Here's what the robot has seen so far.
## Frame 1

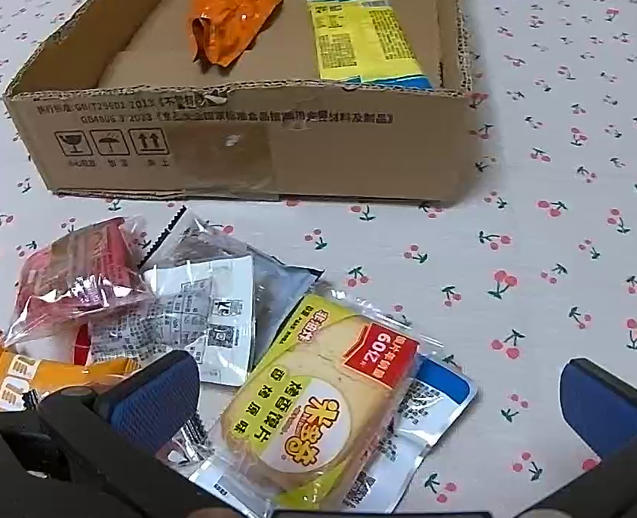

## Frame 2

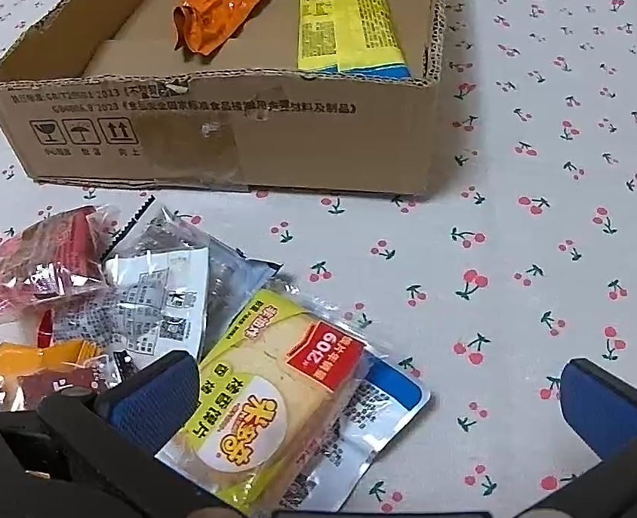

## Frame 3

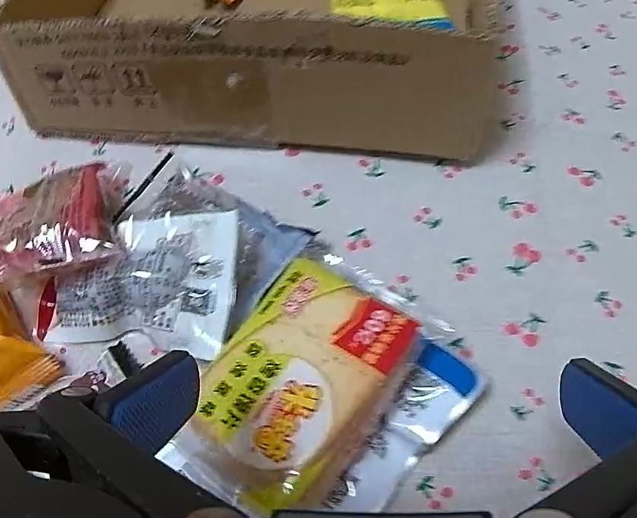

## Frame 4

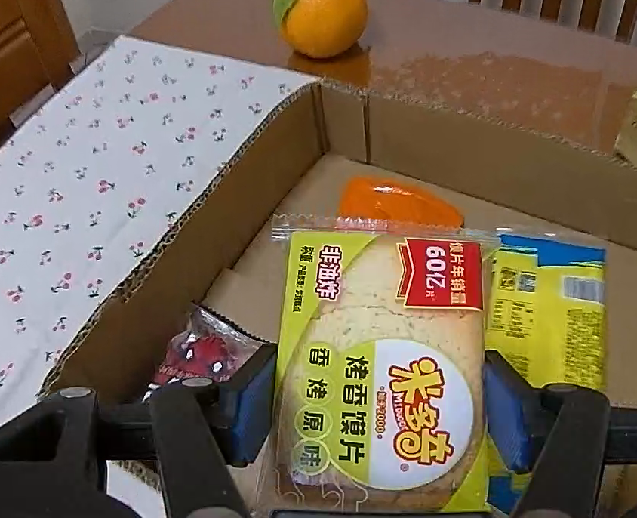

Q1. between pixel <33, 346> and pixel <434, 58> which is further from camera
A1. I'd go with pixel <434, 58>.

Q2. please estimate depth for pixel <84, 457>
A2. Roughly 7.3 cm.

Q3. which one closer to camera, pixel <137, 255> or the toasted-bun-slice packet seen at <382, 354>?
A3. The toasted-bun-slice packet seen at <382, 354> is closer to the camera.

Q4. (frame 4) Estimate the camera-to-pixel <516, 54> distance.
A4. About 46.3 cm.

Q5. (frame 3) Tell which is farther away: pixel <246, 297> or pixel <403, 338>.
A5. My answer is pixel <246, 297>.

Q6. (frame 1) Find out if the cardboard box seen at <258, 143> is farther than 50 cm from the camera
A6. no

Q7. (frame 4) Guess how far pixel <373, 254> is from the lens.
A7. Maybe 14.9 cm.

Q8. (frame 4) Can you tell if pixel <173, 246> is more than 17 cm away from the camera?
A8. yes

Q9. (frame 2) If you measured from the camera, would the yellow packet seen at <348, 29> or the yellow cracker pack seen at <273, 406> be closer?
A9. That would be the yellow cracker pack.

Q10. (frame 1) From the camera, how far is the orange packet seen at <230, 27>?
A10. The camera is 37.7 cm from the orange packet seen at <230, 27>.

